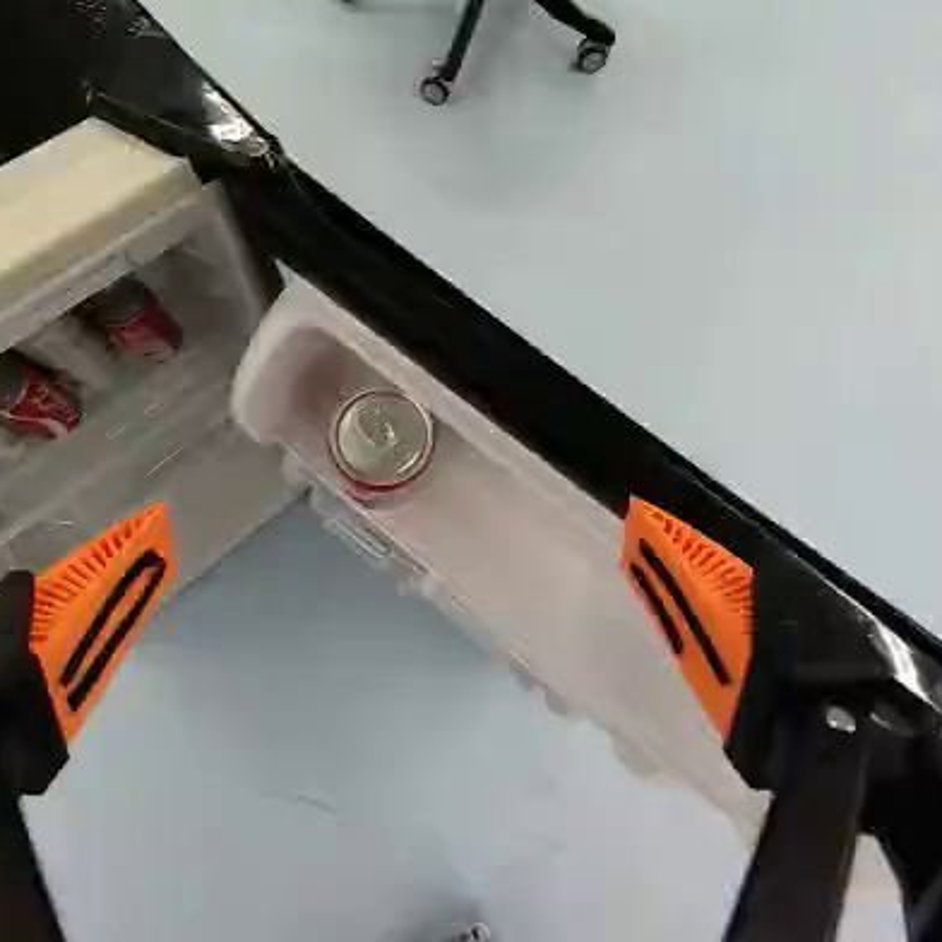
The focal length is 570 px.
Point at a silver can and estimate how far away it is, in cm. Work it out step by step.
Position in the image: (383, 431)
Endpoints: (359, 394), (405, 486)
Size in pixels = sqrt((405 - 359)^2 + (486 - 394)^2) = 103 px
Real size ≈ 5.4 cm
Distance = focal length * real size / size in pixels = 570 * 5.4 / 103 = 29.9 cm
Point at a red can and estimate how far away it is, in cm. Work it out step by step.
Position in the image: (130, 316)
Endpoints: (115, 346), (160, 302)
Size in pixels = sqrt((160 - 115)^2 + (346 - 302)^2) = 63 px
Real size ≈ 6.5 cm
Distance = focal length * real size / size in pixels = 570 * 6.5 / 63 = 58.8 cm
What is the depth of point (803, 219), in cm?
123.2
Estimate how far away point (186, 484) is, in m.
0.779
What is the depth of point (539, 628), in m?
0.341
